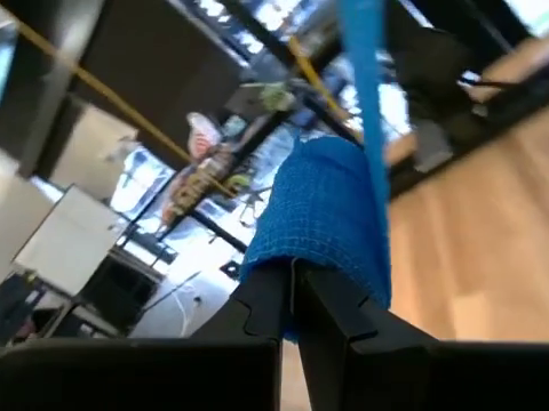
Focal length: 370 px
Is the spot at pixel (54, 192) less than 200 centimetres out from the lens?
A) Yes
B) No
B) No
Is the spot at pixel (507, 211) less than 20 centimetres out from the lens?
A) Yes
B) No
B) No
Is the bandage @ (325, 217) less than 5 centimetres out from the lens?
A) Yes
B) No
B) No
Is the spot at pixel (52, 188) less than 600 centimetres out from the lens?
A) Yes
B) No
A) Yes
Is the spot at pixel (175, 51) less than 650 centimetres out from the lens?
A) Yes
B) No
A) Yes
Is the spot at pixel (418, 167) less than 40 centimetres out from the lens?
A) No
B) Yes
A) No
